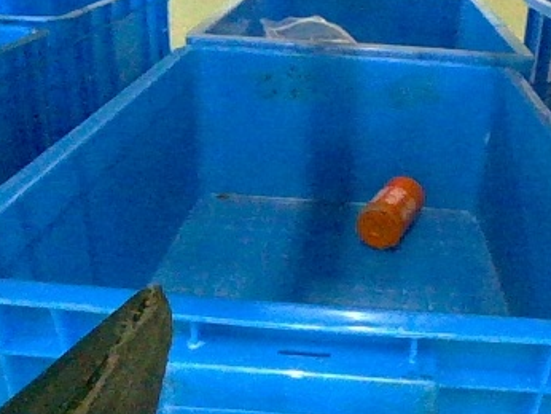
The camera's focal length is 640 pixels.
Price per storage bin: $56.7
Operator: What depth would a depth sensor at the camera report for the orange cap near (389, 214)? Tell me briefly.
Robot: Looks like 58.7 cm.
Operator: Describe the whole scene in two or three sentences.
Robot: A large blue plastic bin fills most of the view, with a small orange cylindrical container inside it toward the right. Other blue bins are visible behind it and to the left, and something clear and plastic-looking shows in the one behind. A dark gripper finger reaches in from the lower left.
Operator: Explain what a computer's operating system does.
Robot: An operating system manages a computer's hardware and lets other programs run on it.
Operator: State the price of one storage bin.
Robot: $56.7
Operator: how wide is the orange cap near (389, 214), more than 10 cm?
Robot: No.
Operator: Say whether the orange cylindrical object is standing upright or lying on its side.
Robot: Lying on its side
